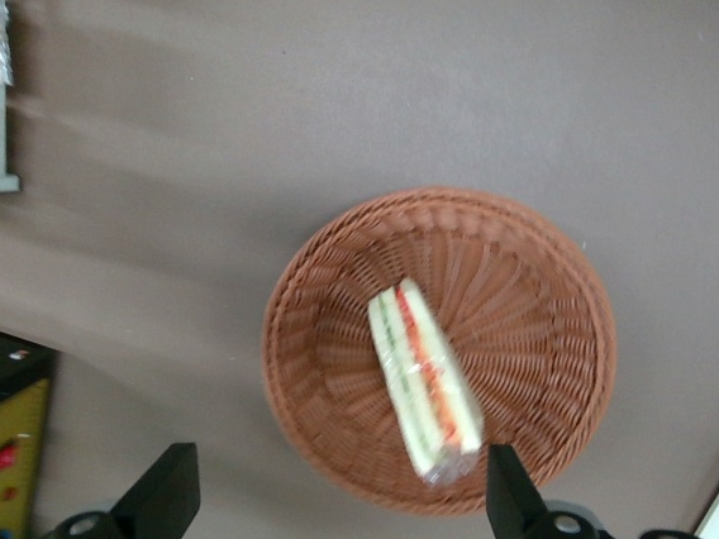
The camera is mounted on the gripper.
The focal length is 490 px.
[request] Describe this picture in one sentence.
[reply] A wrist camera looks down at a plastic-wrapped sandwich lying in a round woven basket on a grey surface, with black gripper fingers at the bottom edge.
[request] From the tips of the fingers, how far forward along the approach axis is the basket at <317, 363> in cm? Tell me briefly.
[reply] Looks like 28.9 cm.
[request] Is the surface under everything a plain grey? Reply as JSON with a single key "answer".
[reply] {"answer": "yes"}
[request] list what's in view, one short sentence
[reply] A wrapped sandwich, a round brown wicker basket, two black gripper fingers, part of a yellow and black object, and part of a pale object at the top left.
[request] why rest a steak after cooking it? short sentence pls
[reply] Resting lets the juices settle so less runs out when you cut it.
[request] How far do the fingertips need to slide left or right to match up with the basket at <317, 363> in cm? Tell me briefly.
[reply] Just about 4.8 cm to the left.
